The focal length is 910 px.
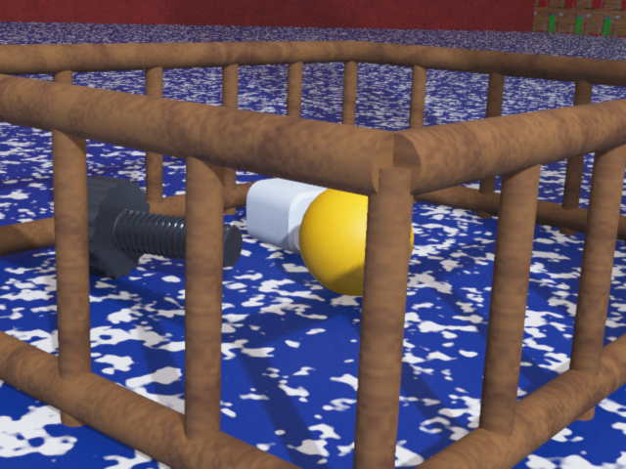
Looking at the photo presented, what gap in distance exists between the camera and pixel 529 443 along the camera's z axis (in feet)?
0.698

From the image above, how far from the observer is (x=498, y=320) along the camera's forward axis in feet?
0.659

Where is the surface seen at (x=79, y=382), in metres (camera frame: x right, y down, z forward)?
(-0.058, 0.037, 0.226)

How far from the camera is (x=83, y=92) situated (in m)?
0.206

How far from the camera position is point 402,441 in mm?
231

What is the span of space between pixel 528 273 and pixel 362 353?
53mm

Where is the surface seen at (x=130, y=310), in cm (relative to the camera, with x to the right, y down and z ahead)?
(-6.3, 2.6, 31.8)

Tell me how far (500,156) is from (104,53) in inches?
9.79

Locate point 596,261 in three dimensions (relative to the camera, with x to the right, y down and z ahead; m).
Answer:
(0.073, 0.007, 0.236)

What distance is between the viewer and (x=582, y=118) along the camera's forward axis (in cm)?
20.4

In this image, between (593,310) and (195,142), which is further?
(593,310)

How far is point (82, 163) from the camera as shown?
217 millimetres

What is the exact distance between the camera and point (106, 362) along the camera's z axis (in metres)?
0.272

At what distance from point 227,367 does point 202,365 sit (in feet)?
0.255

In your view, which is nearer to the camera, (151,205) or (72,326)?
(72,326)

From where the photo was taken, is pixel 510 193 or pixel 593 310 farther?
pixel 593 310

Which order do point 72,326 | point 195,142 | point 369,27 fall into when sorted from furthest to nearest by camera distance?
point 369,27
point 72,326
point 195,142

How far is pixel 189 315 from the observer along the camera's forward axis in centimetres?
19.3

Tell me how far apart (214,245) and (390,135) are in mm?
51

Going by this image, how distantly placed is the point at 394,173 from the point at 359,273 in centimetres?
17.0

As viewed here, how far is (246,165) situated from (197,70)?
46.86 inches

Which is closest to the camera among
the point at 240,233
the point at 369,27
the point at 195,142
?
the point at 195,142

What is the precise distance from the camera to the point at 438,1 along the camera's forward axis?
400.9cm
